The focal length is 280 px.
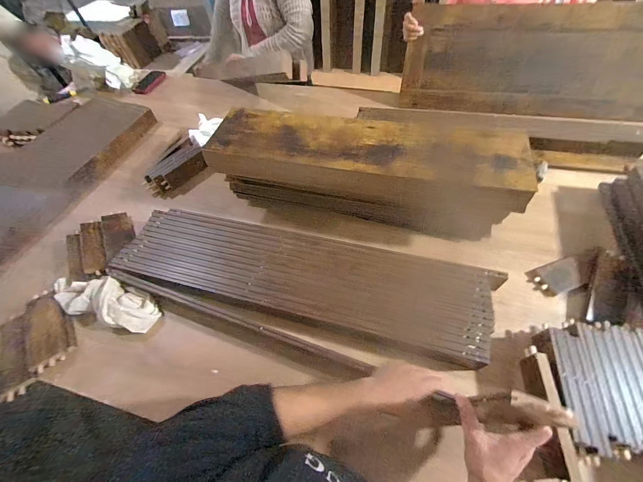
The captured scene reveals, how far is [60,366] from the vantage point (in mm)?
588

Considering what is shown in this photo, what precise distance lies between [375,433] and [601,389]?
1.240 ft

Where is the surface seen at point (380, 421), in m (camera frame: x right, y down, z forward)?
(0.105, 0.321, 0.496)

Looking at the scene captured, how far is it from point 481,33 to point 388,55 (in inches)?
51.26

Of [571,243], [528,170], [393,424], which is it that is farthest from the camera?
[571,243]

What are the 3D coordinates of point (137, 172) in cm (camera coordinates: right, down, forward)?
(-63.9, -23.7, 96.8)

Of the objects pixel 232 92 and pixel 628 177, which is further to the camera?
pixel 232 92

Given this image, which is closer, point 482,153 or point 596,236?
point 482,153

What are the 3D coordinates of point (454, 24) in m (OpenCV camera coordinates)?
(0.427, -0.695, 0.896)

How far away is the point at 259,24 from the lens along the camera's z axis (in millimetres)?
1067

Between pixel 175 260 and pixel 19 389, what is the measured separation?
0.37m

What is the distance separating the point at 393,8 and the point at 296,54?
3.890ft

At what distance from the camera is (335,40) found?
2.05 metres

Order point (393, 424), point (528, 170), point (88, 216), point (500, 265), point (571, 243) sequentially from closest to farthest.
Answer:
point (393, 424) → point (528, 170) → point (500, 265) → point (571, 243) → point (88, 216)

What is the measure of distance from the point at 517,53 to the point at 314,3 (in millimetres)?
1569

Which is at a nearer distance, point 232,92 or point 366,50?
point 232,92

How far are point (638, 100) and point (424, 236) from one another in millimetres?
890

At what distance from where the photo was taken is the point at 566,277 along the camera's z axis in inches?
24.08

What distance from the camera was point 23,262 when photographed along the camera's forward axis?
0.78 meters

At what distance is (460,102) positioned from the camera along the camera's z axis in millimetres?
1026

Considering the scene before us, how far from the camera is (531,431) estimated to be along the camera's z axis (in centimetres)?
36.0

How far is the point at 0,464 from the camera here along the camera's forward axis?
53.5cm

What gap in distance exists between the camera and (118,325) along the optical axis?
0.61 metres
